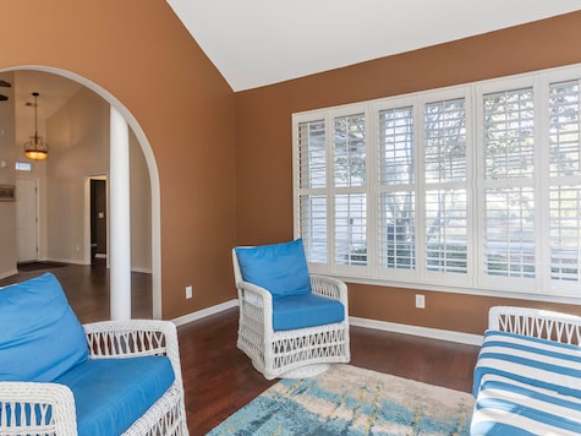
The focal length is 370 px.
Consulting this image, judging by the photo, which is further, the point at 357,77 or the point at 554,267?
the point at 357,77

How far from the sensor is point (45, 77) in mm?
6214

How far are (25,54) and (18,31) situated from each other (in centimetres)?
16

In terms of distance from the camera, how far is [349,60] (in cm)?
372

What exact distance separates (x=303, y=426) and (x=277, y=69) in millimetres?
3454

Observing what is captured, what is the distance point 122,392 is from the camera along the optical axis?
1397mm

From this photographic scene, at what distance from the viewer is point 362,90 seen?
3688 millimetres

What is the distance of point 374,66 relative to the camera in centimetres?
363

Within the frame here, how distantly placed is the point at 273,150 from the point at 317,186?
2.45ft

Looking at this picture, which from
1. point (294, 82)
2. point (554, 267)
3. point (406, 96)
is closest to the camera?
point (554, 267)

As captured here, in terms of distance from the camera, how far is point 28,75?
595 cm

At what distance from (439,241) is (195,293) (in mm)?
2490

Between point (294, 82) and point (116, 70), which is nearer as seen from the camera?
point (116, 70)

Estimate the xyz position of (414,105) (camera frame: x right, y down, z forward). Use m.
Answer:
(1.11, -1.02, 3.38)

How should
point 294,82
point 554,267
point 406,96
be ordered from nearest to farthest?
1. point 554,267
2. point 406,96
3. point 294,82

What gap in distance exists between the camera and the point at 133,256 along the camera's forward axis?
7326mm

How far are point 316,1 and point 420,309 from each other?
2.93m

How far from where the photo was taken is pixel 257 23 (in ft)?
11.9

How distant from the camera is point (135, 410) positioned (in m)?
1.43

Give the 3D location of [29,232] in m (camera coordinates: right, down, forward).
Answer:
(-6.01, 0.32, 8.06)

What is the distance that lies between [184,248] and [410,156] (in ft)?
7.91

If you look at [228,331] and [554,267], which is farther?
[228,331]

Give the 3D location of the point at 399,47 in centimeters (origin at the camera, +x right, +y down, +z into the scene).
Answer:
(100, -159, 345)
